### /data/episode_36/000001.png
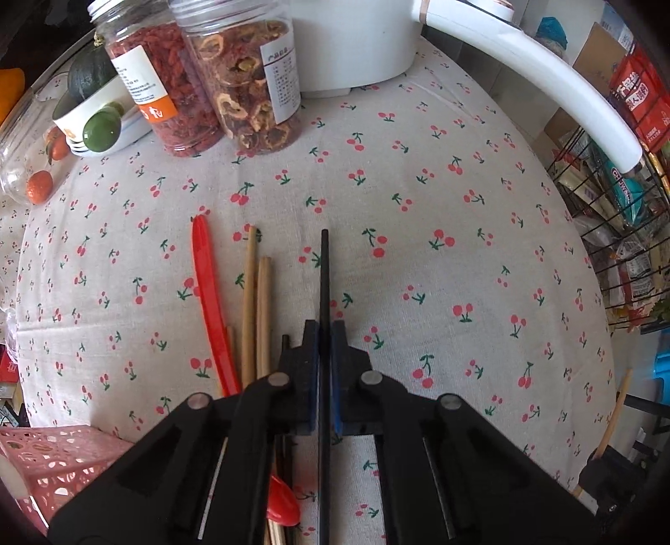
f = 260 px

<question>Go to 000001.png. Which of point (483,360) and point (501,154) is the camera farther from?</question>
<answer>point (501,154)</answer>
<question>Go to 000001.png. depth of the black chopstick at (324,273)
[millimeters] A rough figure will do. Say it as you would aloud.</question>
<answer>one hundred thirty-three millimetres</answer>
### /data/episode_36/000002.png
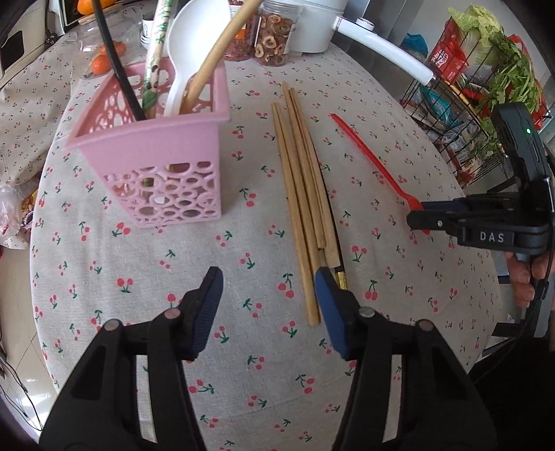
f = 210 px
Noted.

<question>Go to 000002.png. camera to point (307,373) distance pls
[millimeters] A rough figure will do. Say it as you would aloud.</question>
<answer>one hundred twenty-two millimetres</answer>
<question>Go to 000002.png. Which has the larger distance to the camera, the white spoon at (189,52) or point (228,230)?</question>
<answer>point (228,230)</answer>
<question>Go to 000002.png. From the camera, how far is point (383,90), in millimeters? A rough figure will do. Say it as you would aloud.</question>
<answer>three hundred thirty-four millimetres</answer>
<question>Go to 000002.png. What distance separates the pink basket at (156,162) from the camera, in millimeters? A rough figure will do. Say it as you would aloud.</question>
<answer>eighty-nine millimetres</answer>
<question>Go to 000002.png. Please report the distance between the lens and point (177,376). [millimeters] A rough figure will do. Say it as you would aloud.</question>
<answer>forty-five millimetres</answer>
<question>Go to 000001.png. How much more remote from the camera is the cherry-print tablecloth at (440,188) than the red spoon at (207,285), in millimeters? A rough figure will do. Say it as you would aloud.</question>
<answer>twenty-one millimetres</answer>
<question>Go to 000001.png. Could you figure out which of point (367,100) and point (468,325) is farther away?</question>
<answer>point (367,100)</answer>
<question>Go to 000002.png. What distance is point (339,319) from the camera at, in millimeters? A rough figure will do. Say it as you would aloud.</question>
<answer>seventy-five millimetres</answer>
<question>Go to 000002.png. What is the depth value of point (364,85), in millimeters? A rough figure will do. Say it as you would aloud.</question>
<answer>three hundred eighteen millimetres</answer>
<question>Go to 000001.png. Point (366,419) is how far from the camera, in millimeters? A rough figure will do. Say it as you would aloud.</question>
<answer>sixty-four millimetres</answer>
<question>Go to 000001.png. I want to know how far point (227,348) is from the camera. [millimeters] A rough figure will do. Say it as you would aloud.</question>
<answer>one hundred twenty millimetres</answer>
